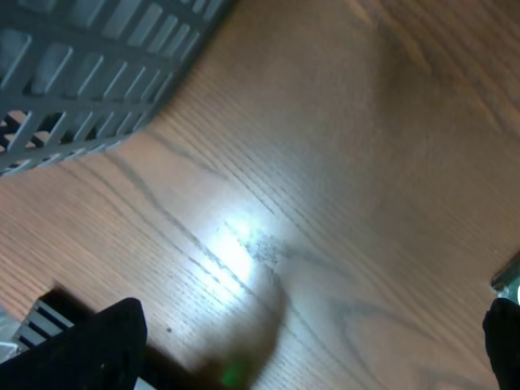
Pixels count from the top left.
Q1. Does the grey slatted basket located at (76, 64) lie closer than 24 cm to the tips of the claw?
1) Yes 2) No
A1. 1) Yes

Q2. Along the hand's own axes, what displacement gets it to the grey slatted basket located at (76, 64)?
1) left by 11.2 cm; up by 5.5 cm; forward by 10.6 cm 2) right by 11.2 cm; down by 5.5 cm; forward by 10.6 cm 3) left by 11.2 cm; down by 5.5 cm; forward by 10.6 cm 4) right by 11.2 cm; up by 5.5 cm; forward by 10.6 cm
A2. 1) left by 11.2 cm; up by 5.5 cm; forward by 10.6 cm

